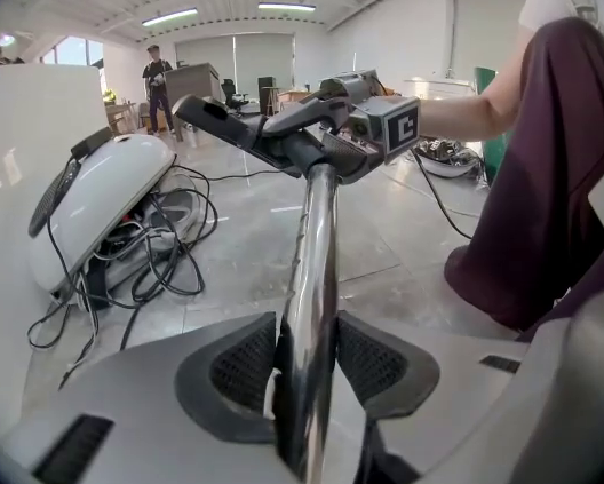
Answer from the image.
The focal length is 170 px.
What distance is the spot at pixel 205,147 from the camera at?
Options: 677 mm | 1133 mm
1133 mm
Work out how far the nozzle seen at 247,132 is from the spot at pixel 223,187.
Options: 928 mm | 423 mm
423 mm
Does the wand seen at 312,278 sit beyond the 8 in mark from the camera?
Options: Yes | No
No
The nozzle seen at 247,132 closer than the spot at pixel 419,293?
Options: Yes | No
Yes
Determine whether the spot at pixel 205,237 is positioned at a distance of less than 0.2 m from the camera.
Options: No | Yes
No
